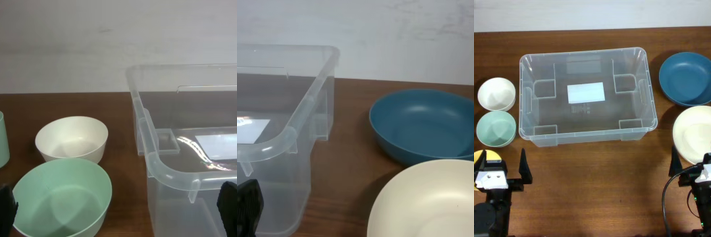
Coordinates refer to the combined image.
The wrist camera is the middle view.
Aiming the tool tip at the cream bowl @ <462, 201> without moving forward requires 10.5cm to the right and 14.8cm down.
Along where the gripper points, the separation between its tips and the cream bowl @ <462, 201> is 13.6cm.
